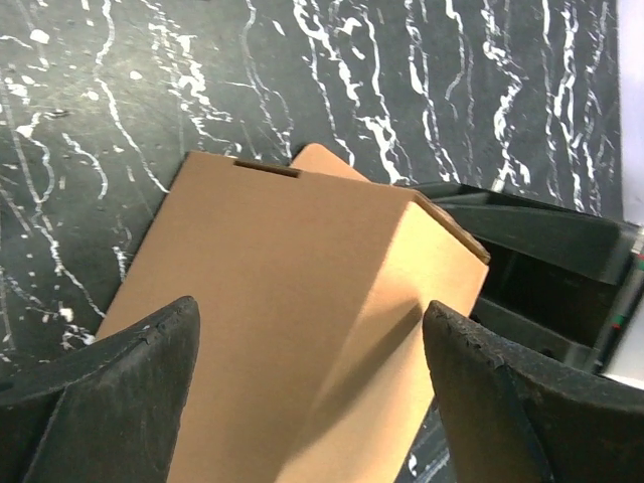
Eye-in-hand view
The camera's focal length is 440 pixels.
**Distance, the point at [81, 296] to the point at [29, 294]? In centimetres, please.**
2.6

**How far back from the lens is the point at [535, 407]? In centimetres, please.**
7.2

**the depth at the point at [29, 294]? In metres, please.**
0.243

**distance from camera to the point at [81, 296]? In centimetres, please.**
25.8

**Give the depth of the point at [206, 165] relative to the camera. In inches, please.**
9.9

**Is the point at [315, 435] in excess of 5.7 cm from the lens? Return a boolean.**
true

